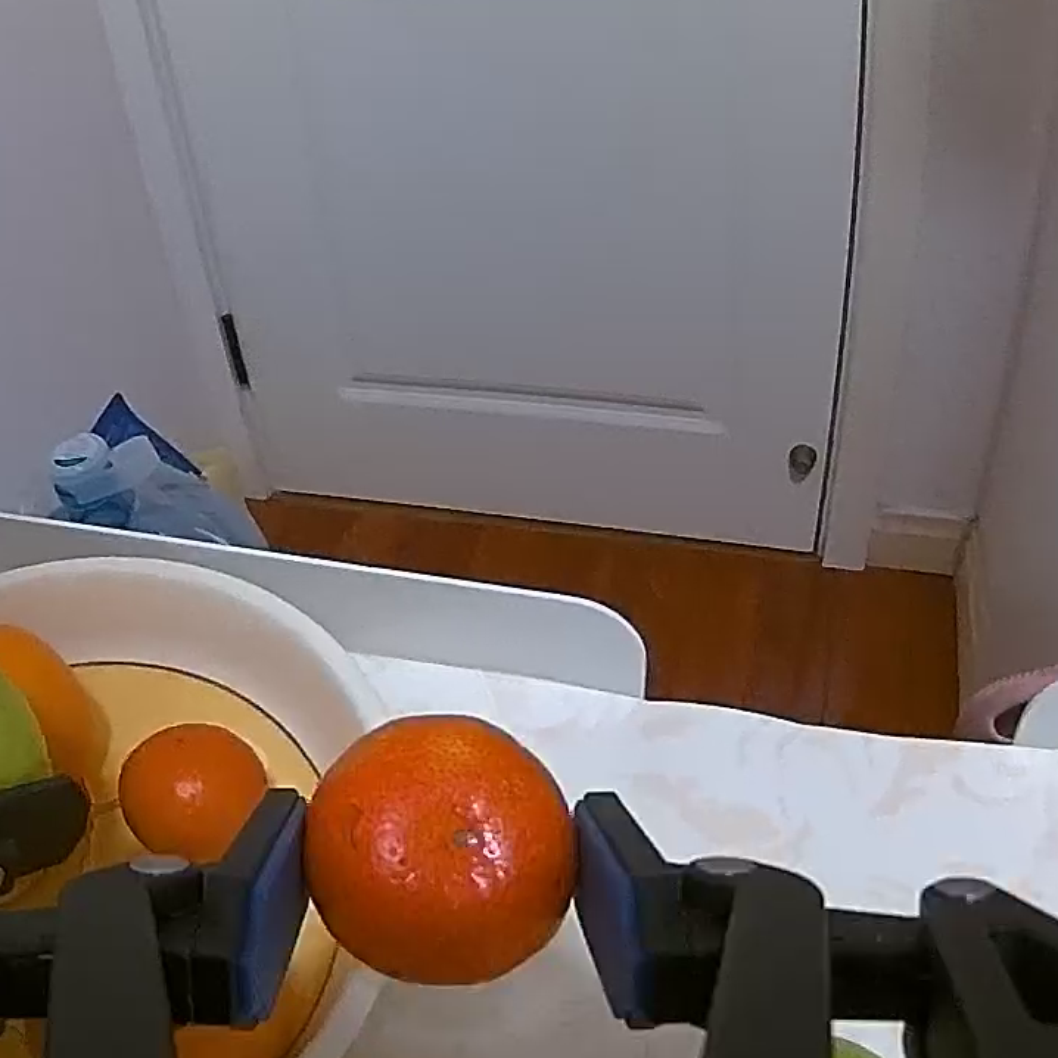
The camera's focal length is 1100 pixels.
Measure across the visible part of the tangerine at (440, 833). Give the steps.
Real size ≈ 3.4 cm
Opposite edges: (440, 715), (440, 986)
Size in pixels = 986 − 715 = 271 px
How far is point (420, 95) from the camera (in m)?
1.106
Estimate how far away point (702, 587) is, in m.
1.376
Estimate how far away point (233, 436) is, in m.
1.519
